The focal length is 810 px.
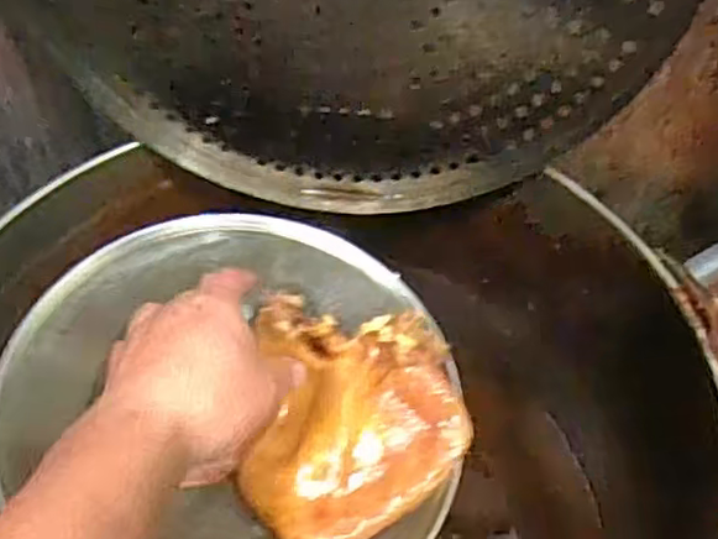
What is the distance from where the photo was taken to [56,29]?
589 millimetres

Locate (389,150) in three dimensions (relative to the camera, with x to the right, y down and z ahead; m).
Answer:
(0.024, -0.092, 0.622)

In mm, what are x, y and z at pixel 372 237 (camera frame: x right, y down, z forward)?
(12, -27, 700)

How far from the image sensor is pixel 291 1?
21.45 inches

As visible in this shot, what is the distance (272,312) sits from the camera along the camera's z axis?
0.527m

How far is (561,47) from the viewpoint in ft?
1.772

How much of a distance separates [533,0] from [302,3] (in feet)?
0.505

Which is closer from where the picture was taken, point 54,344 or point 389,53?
point 54,344

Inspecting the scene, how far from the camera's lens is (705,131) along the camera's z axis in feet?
2.931

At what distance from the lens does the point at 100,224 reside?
64.0cm

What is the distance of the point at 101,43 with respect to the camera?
0.586m

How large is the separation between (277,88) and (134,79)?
0.356 feet

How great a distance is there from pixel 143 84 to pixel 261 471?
0.978 feet

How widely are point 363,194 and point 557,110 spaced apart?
0.164m

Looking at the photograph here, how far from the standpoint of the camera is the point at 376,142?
618mm

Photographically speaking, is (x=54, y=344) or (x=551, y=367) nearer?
(x=54, y=344)

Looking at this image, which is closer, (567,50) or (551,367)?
(567,50)

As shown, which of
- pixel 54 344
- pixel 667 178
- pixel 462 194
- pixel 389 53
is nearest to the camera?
pixel 54 344

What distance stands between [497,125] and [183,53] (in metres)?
0.234

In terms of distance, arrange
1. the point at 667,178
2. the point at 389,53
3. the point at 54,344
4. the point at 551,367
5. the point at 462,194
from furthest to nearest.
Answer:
the point at 667,178, the point at 551,367, the point at 462,194, the point at 389,53, the point at 54,344

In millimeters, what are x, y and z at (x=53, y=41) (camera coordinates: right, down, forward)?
(-229, -171, 600)

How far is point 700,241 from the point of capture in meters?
1.041

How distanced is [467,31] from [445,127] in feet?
0.268
